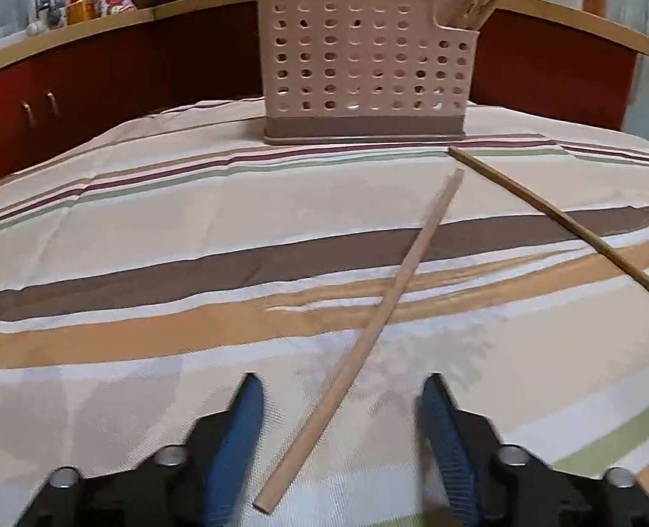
(1) Can you tell how far pixel <558, 412> is from the camera in meters?
Solution: About 0.112m
(2) i need the depth for pixel <458, 373>
Measure in meters.
Solution: About 0.130m
(3) How far into the scene is pixel <455, 128>, counting from the camera in meters?
Solution: About 0.318m
(4) For this image, determine the depth of pixel <166, 222>. Measure in meters.
Solution: About 0.217m
(5) Quick one: how much further out is pixel <614, 193> than pixel <183, 450> in meters?
Solution: About 0.172m
